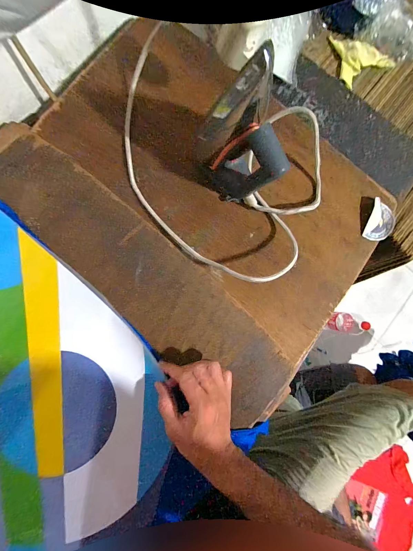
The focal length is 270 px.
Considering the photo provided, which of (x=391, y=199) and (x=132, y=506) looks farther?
(x=391, y=199)

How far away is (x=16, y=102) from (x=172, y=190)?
0.304 m

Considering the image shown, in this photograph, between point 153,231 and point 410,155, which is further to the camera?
point 410,155

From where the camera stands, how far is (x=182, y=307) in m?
0.426

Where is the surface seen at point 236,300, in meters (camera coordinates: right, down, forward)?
(0.049, 0.041, 0.435)

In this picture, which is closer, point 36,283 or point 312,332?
point 36,283

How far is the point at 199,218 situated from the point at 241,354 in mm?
233

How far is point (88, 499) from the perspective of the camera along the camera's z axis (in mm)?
377

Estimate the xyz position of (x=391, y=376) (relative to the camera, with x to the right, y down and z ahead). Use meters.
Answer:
(0.693, 0.377, 1.000)

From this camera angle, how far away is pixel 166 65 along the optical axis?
1.465 ft

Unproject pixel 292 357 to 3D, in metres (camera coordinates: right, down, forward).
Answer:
(0.142, 0.135, 0.437)

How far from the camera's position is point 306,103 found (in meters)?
0.471

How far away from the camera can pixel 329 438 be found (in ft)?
1.963

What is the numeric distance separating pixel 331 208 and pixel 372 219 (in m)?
0.069

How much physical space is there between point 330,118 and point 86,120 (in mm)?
416

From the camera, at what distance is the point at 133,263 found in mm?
420

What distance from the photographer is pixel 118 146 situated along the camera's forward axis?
43.4 centimetres

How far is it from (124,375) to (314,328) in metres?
0.311

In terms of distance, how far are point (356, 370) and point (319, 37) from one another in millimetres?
1106

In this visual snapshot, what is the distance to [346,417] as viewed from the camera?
59.3 centimetres

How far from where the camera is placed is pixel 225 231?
0.446m

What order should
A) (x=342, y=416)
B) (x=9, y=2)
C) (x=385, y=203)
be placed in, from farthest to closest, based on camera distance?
(x=342, y=416)
(x=385, y=203)
(x=9, y=2)

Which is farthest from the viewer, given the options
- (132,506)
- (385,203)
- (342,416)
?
(342,416)
